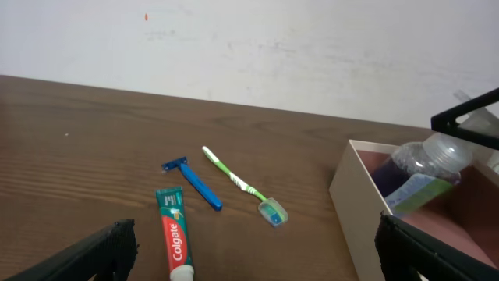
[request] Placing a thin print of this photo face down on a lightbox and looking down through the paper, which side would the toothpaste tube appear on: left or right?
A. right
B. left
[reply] A
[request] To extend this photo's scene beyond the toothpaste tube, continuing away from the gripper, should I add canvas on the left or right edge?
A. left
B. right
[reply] A
